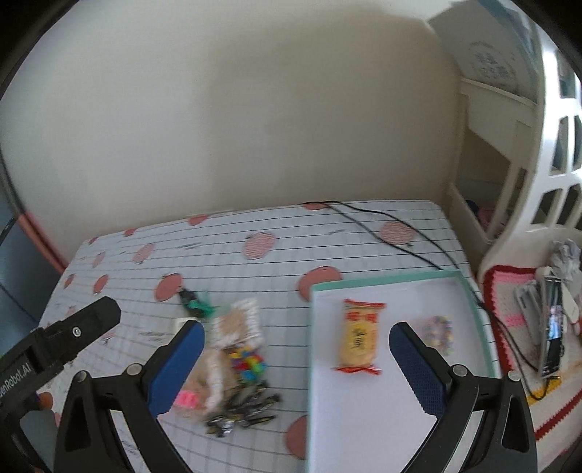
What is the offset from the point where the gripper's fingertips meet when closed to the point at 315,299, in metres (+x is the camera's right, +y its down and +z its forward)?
(0.026, 0.022, 0.165)

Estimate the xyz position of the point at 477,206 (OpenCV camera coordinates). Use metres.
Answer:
(0.422, -0.113, 0.381)

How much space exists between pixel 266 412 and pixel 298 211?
0.35m

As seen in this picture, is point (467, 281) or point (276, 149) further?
point (276, 149)

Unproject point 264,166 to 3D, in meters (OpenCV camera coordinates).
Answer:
(-0.063, -0.186, 0.441)

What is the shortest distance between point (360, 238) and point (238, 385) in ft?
0.92

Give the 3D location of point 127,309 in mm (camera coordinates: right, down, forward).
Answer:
(-331, 106, 345)

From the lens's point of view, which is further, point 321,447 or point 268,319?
point 268,319

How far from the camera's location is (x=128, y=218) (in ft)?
1.75

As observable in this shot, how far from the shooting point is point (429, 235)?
33.1 centimetres

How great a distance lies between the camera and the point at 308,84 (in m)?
0.32

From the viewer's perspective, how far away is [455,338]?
212 mm

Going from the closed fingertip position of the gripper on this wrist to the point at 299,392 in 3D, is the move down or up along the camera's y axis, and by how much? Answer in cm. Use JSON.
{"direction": "down", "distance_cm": 11.6}

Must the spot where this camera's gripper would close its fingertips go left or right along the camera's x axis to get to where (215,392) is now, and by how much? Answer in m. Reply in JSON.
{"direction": "left", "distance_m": 0.087}

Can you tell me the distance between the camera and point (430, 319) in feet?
0.78

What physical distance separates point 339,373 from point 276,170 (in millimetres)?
393

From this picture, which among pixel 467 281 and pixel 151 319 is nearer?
pixel 467 281

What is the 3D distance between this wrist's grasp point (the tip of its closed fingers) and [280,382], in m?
0.15

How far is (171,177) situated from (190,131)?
128 mm

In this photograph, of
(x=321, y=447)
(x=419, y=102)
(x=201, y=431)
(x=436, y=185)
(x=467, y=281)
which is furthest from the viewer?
(x=436, y=185)

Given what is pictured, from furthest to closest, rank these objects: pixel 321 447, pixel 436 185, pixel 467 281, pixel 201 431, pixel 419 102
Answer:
pixel 436 185, pixel 419 102, pixel 467 281, pixel 201 431, pixel 321 447

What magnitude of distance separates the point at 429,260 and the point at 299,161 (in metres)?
0.31

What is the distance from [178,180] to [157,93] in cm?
21.8

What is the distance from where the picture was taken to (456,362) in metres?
0.19

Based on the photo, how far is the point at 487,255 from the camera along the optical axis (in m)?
0.26

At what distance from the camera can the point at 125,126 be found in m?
0.34

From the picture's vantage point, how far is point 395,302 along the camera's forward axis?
26.6 centimetres
